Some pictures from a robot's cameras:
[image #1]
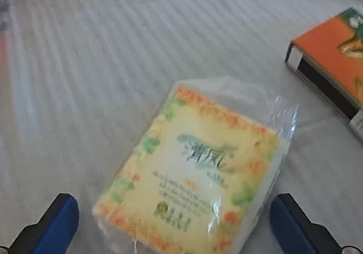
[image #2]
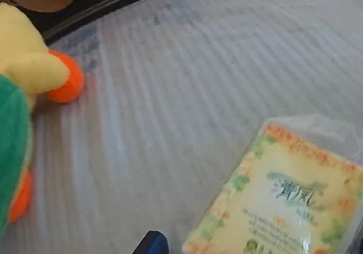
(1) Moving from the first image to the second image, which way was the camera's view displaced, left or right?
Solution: left
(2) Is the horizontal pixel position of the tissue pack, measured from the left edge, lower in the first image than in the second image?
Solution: yes
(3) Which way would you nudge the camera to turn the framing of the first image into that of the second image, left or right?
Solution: left
